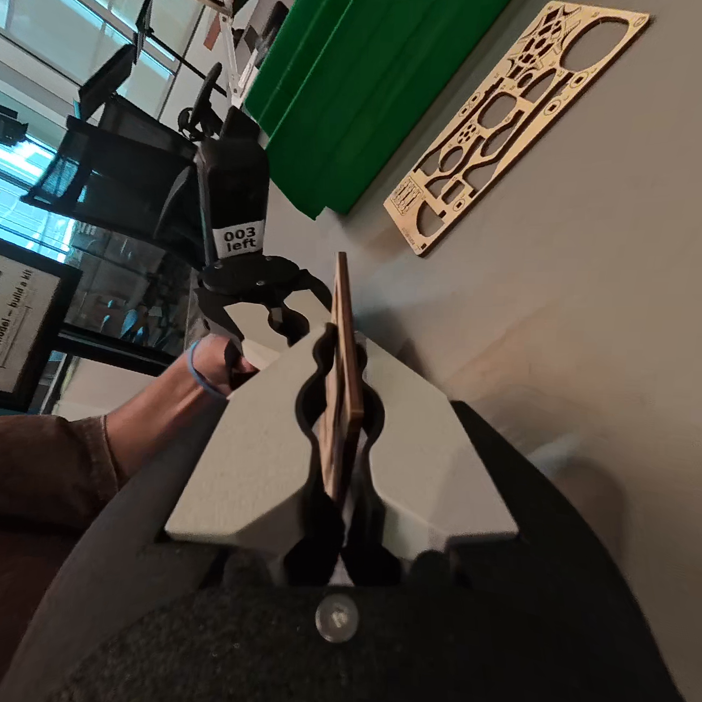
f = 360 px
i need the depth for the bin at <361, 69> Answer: About 29.2 cm
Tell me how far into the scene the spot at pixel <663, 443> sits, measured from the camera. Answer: About 13.8 cm
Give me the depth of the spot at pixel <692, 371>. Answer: About 13.9 cm
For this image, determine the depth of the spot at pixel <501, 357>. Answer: About 19.9 cm
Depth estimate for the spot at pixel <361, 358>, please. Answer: About 11.7 cm
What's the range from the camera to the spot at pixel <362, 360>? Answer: About 11.5 cm
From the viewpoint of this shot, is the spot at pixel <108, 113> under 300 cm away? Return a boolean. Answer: True
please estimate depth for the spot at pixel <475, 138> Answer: About 26.8 cm
